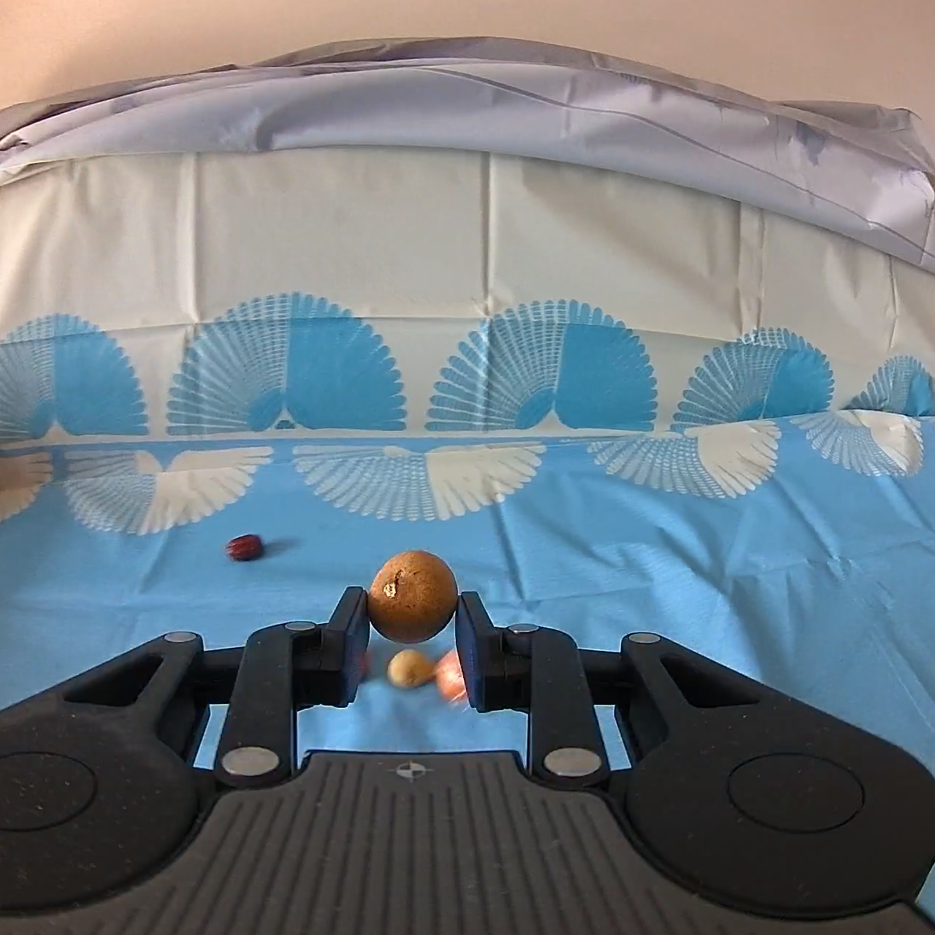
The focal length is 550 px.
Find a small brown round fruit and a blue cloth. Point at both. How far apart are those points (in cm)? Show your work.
Small brown round fruit: at (416, 590), depth ≈ 13.1 cm
Blue cloth: at (846, 577), depth ≈ 37.8 cm
Gap across the image ≈ 39.8 cm
Depth gap = 37.8 − 13.1 = 24.7 cm
Straight-line distance = √(gap across the image² + depth gap²) = √(39.8² + 24.7²) = 46.8 cm
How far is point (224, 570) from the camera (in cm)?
45.1
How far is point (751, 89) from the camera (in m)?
0.56
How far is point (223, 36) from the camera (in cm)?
53.0
